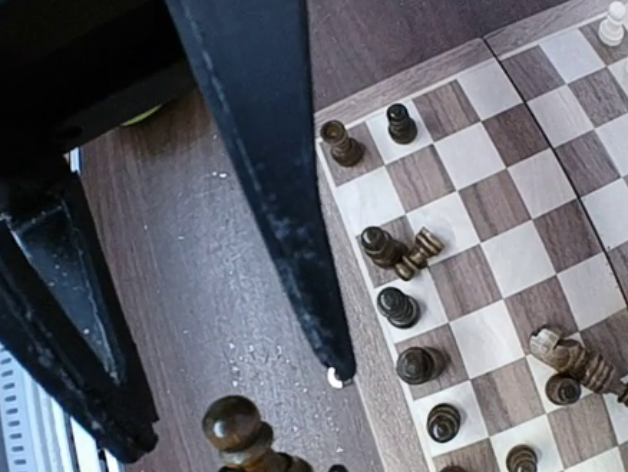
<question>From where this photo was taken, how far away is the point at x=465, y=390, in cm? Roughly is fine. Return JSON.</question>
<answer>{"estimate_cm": 22}</answer>
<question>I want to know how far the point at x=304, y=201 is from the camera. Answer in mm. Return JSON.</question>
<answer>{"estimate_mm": 71}</answer>
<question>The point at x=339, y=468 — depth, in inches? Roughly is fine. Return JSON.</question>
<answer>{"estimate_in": 4}</answer>
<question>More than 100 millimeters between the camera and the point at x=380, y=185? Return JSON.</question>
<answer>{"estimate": true}</answer>
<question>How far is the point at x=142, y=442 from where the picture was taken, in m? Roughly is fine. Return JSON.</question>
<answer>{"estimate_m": 0.09}</answer>
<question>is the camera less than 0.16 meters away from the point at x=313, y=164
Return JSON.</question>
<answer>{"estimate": true}</answer>
